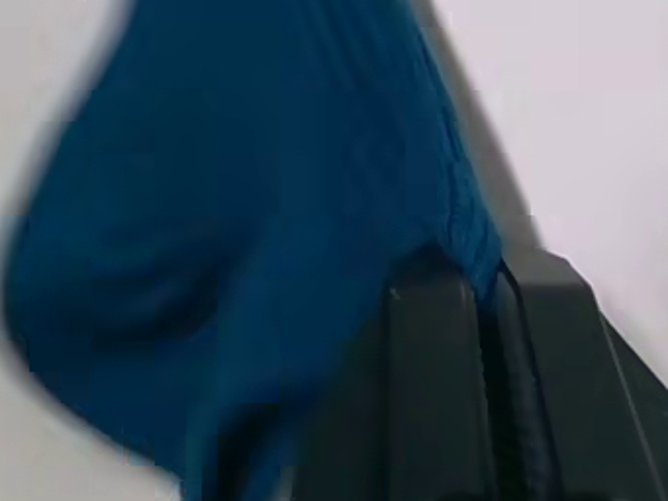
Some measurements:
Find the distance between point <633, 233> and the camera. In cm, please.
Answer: 10.9
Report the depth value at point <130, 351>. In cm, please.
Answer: 14.0
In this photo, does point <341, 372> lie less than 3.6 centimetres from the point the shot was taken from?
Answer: No
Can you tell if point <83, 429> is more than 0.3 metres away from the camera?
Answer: No
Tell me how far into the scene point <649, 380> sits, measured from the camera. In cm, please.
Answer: 6.8
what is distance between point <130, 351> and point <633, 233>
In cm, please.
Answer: 8.7
